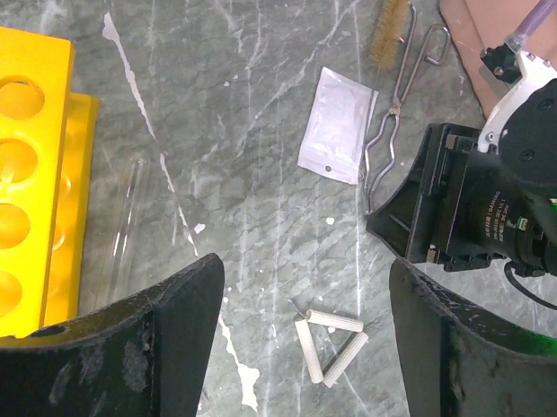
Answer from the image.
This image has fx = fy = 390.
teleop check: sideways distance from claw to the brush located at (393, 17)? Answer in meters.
I'd say 0.076 meters right.
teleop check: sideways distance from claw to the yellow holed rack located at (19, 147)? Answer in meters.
I'd say 0.144 meters left.
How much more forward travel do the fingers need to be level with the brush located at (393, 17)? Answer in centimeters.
32.6 centimeters from the fingertips.
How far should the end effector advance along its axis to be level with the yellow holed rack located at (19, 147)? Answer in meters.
The yellow holed rack located at (19, 147): 0.065 meters.
